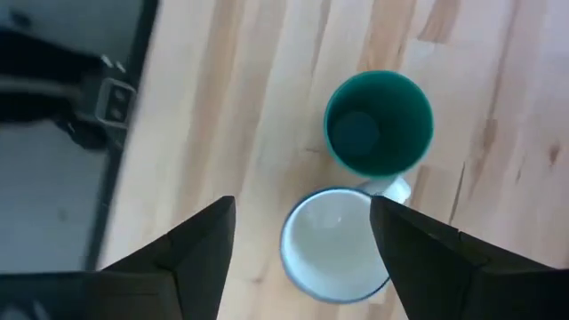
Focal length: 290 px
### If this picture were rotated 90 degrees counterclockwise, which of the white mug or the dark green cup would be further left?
the dark green cup

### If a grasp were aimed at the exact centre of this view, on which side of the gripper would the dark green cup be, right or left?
right

